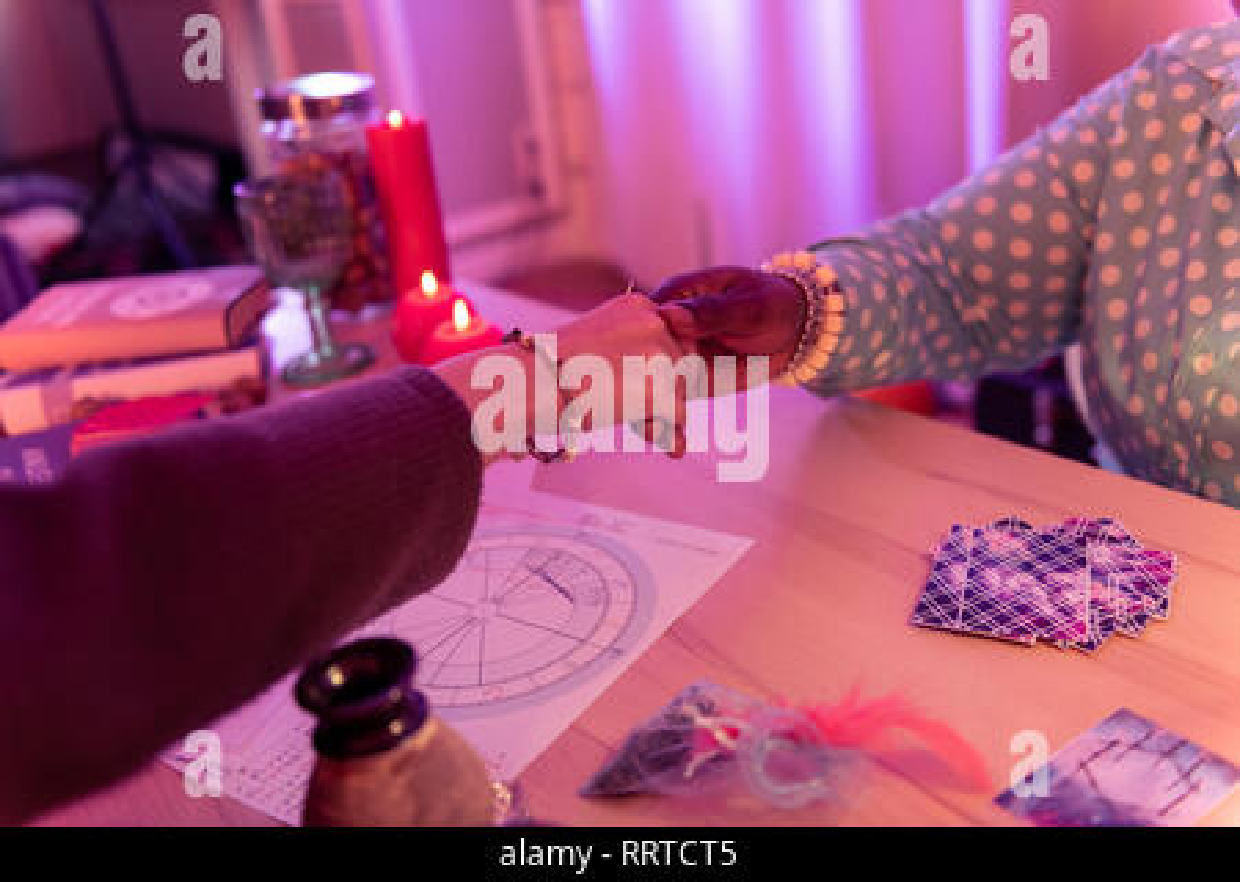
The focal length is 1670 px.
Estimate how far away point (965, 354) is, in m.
1.087
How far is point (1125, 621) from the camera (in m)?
0.818
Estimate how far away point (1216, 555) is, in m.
0.854
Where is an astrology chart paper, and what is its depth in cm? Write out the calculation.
Pixel: (508, 638)
Opposite edges: (172, 764), (745, 538)
Span in the image = √((745 - 172)² + (764 - 538)²) = 616 px
Physical span ≈ 32.0 cm
Distance from the camera = focal length · physical span / span in the image = 1670 · 32.0 / 616 = 86.8 cm
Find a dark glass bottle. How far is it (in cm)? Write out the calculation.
Pixel: (387, 748)
Opposite edges: (318, 660), (450, 825)
Span in the image = √((450 - 318)² + (825 - 660)²) = 211 px
Physical span ≈ 8.8 cm
Distance from the camera = focal length · physical span / span in the image = 1670 · 8.8 / 211 = 69.6 cm
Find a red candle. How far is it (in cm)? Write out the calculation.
Pixel: (409, 199)
Opposite edges: (392, 111), (420, 279)
Span in the image = √((420 - 392)² + (279 - 111)²) = 170 px
Physical span ≈ 12.4 cm
Distance from the camera = focal length · physical span / span in the image = 1670 · 12.4 / 170 = 121.8 cm
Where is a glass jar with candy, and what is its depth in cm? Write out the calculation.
Pixel: (340, 147)
Opposite edges: (307, 75), (378, 301)
Span in the image = √((378 - 307)² + (301 - 75)²) = 237 px
Physical span ≈ 17.3 cm
Distance from the camera = focal length · physical span / span in the image = 1670 · 17.3 / 237 = 121.9 cm
